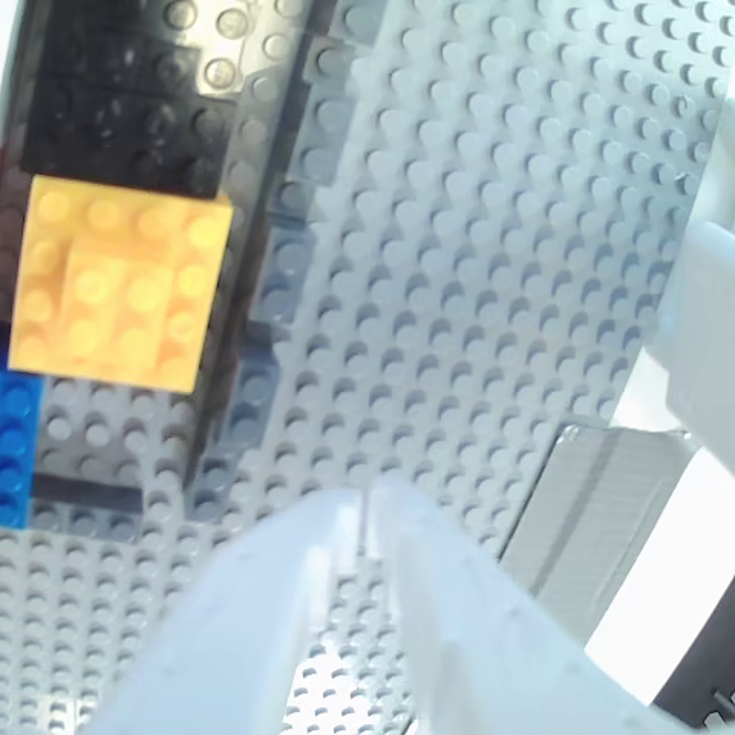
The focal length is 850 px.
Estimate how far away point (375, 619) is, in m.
0.198
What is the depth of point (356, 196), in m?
0.155
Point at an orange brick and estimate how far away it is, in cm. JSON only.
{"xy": [120, 264], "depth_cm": 11.9}
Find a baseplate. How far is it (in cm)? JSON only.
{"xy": [498, 218], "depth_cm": 16.2}
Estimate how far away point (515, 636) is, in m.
0.075
